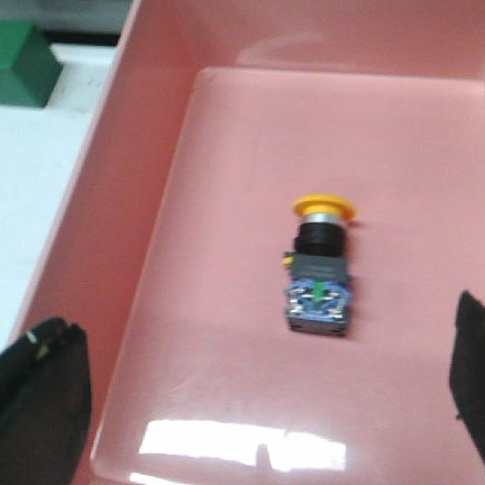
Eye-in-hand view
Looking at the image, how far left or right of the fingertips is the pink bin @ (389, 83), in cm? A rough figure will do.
About 9 centimeters to the right.
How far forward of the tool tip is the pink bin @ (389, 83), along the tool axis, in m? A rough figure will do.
0.32 meters in the pointing direction.
